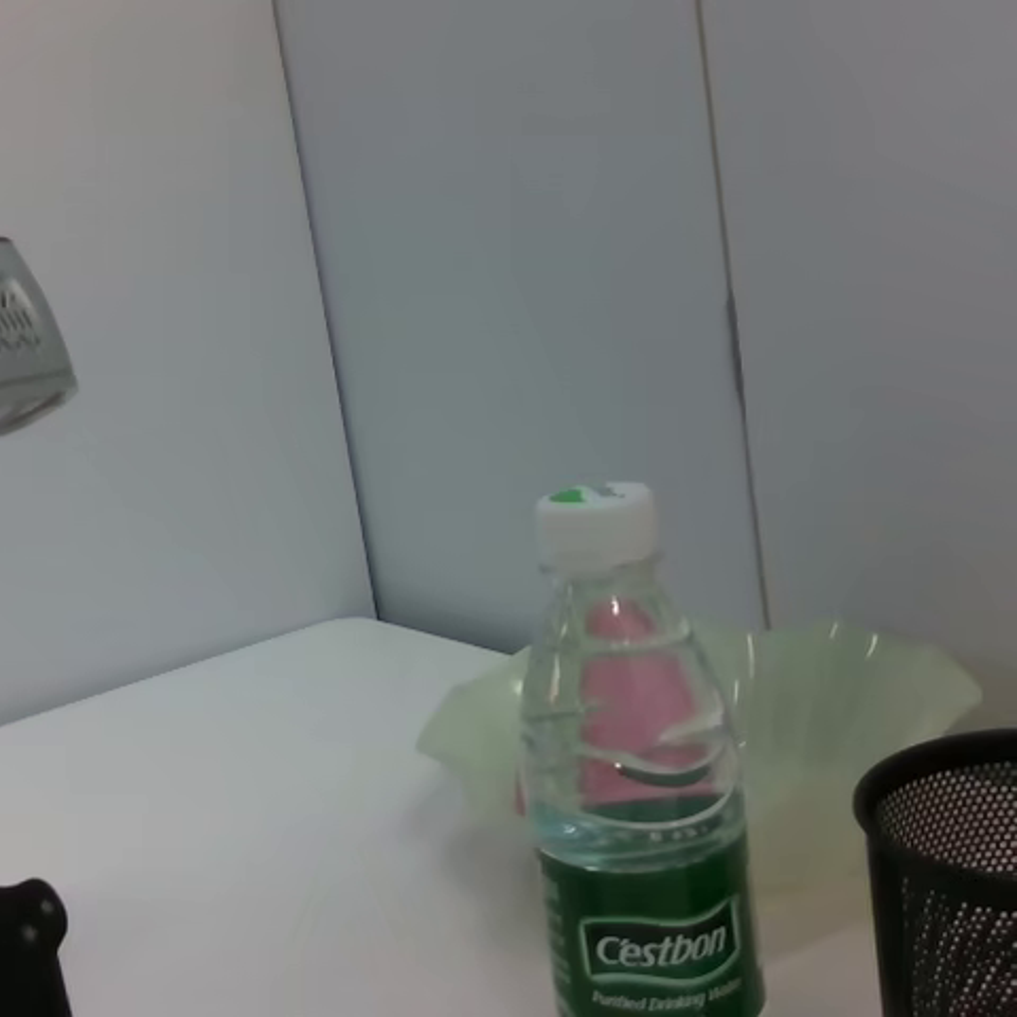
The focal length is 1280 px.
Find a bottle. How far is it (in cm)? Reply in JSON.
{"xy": [636, 827], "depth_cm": 34.6}
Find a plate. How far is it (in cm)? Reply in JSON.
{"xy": [848, 700], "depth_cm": 56.8}
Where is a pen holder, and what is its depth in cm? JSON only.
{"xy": [941, 869], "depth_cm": 27.9}
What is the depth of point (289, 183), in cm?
93.9
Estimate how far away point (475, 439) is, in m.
0.840
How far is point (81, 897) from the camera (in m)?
0.580
